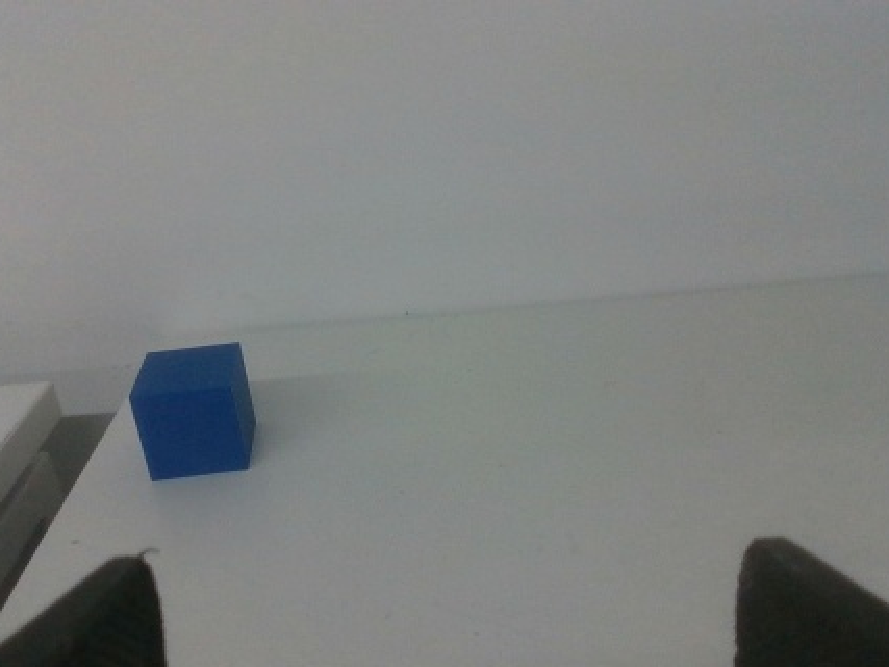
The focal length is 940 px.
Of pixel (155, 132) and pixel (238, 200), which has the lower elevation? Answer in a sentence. The one that's lower is pixel (238, 200).
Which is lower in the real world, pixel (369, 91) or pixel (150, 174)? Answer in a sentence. Of pixel (369, 91) and pixel (150, 174), pixel (150, 174) is lower.
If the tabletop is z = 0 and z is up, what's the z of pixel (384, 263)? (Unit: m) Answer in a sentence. Pixel (384, 263) is 0.038 metres above the tabletop.
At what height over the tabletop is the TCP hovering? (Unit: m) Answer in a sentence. The tool tip's height over the tabletop is 0.180 metres.
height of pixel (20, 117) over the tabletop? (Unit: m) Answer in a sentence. Relative to the tabletop, the height of pixel (20, 117) is 0.152 metres.
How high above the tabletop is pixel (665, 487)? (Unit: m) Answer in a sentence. Measured up from the tabletop, pixel (665, 487) is at 0.000 metres.
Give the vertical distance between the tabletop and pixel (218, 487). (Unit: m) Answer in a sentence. Measured up from the tabletop, pixel (218, 487) is at 0.000 metres.
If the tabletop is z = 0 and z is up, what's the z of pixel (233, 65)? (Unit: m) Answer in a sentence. Relative to the tabletop, the height of pixel (233, 65) is 0.171 metres.
